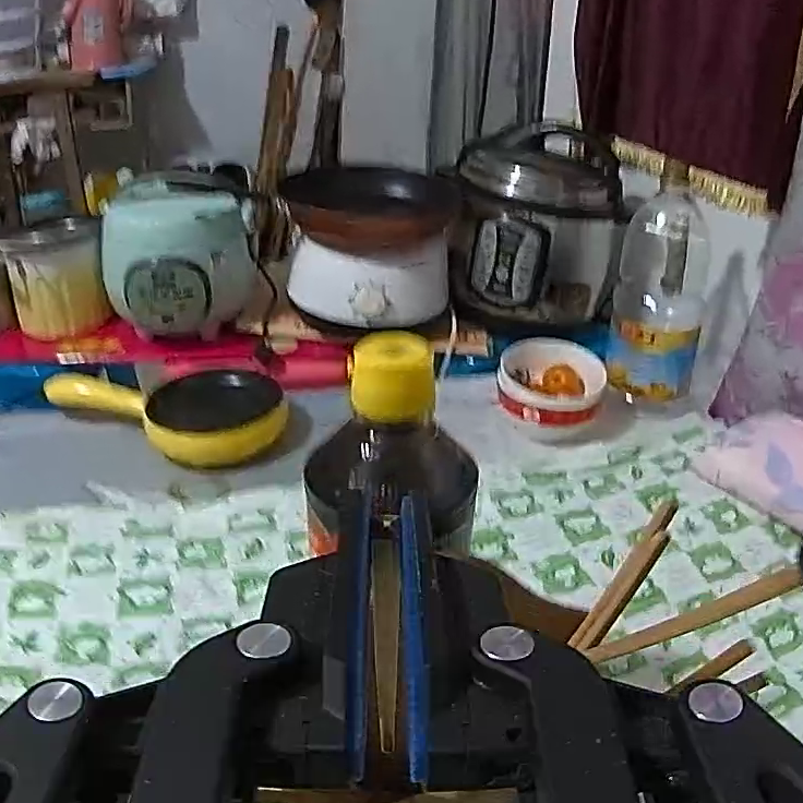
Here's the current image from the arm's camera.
Prompt: Before the grasp: does the small bowl at [548, 415] fit within a 200 millimeters grip aperture? (Y/N)
Response: Y

Prompt: How far from the thin wooden chopstick at [651, 537] is the yellow pan at [208, 419]? I need it in mm.
Response: 486

Prompt: How far is the yellow pan at [208, 419] from where the picture was taken? I need it in mm.
Response: 652

Prompt: The small bowl at [548, 415] is how far from the camera? I need it in mm.
Response: 664

